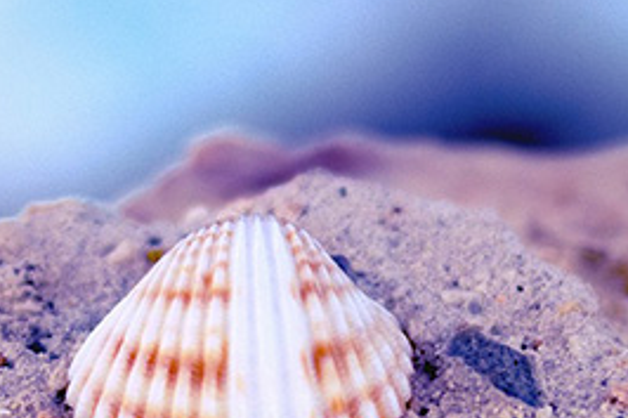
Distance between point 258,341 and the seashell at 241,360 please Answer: roughly 0.002 m
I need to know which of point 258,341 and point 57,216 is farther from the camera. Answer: point 57,216
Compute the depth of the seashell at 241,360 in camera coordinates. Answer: roughly 0.141 m
